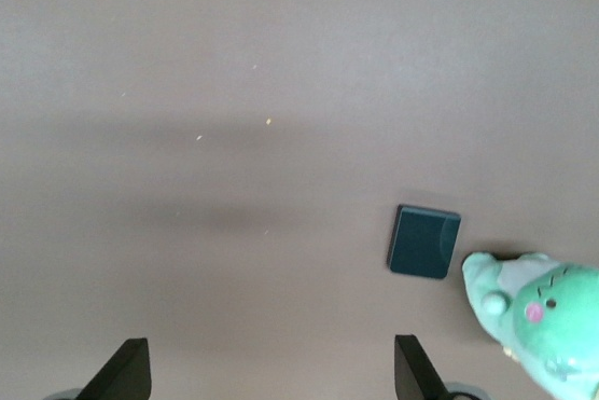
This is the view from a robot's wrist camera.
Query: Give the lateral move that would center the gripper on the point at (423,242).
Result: Right: 161 millimetres.
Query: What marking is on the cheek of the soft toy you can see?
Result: It has a round pink spot on its cheek.
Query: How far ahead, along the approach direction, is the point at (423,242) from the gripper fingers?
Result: 327 millimetres.
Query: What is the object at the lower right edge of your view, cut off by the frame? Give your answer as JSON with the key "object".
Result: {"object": "plush toy"}
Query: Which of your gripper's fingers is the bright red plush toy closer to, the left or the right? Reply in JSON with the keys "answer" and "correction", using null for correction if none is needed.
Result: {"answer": "right", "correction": "The plush toy is green, not bright red."}
